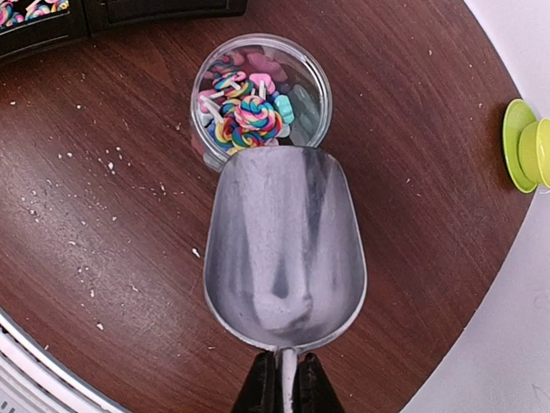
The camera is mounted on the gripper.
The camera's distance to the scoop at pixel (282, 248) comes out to 11cm.
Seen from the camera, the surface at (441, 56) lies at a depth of 33cm.
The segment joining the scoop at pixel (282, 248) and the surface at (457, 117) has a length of 35cm.
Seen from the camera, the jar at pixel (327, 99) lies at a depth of 18cm.
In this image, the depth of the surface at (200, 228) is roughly 26cm.
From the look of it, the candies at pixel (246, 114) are 21cm from the camera.
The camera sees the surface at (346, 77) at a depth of 29cm.
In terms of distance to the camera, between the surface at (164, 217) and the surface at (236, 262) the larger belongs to the surface at (164, 217).
